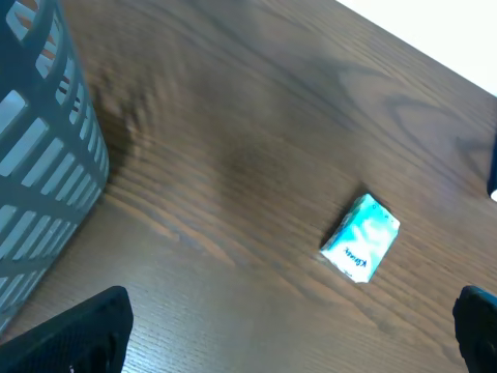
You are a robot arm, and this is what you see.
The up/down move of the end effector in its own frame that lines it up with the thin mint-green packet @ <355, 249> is 5.0 inches down.
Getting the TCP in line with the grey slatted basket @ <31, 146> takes 5.6 inches to the left and 0.5 inches up.
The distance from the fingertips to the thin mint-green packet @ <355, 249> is 9.5 inches.
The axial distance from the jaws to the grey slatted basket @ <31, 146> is 4.1 inches.
